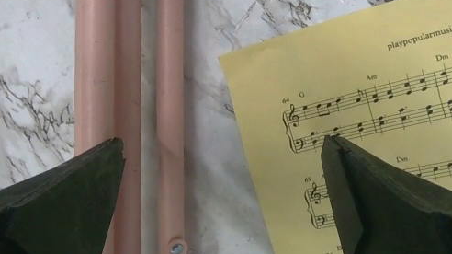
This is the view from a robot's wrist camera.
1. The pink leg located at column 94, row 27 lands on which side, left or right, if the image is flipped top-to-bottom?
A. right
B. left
B
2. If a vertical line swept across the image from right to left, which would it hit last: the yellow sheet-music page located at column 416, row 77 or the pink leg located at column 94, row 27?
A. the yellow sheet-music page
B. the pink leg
B
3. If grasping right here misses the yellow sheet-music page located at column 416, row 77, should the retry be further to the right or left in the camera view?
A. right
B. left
A
